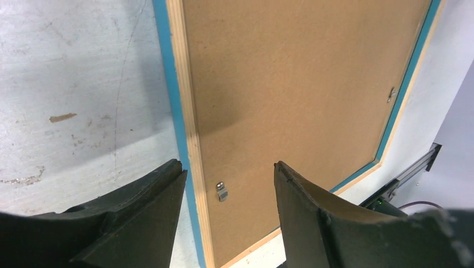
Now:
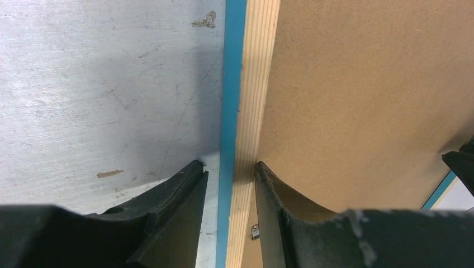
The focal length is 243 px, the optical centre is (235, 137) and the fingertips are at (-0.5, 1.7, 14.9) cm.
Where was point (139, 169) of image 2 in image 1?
[93, 112]
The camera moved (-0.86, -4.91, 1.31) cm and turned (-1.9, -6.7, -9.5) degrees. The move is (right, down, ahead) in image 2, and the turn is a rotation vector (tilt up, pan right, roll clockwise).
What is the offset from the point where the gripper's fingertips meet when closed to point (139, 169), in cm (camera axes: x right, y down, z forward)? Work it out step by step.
Same point in image 1: (93, 112)
Lens distortion: small
Corrected for the turn = (93, 112) rotated by (1.9, 6.7, 9.5) degrees = (134, 86)
Parallax in y = 86 - 169 = -83 px
Pixels from centre = 86 - 137 = -51 px
Depth = (focal length · move down - pixels from centre · move ahead) / parallax = (243 · (-4.91) - (-51) · 1.31) / (-83) = (-1193.13 - (-66.81)) / (-83) = -1126.32 / (-83) = 13.6 cm
Right of the camera = (x - centre x) · depth / focal length = (139 - 235) · 13.6 / 243 = -5.4 cm
Down from the camera = (y - centre y) · depth / focal length = (169 - 137) · 13.6 / 243 = 1.8 cm
Offset = (right, down, depth) - fingertips = (-5.4, 1.8, 13.6) - (-0.5, 1.7, 14.9) = (-4.9, 0.1, -1.3) cm
Would closing now pinch that exact spot? maybe
